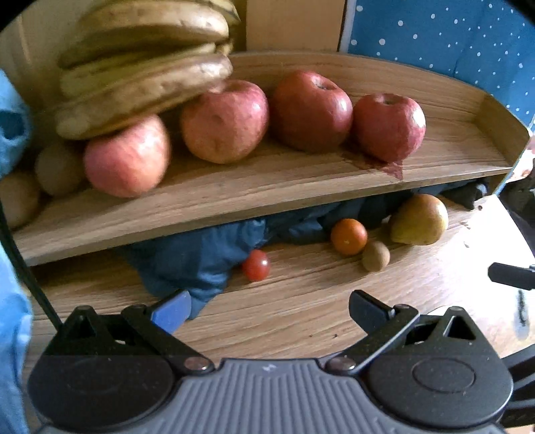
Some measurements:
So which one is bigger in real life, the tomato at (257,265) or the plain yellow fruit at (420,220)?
The plain yellow fruit.
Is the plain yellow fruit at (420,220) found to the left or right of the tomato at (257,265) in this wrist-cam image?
Right.
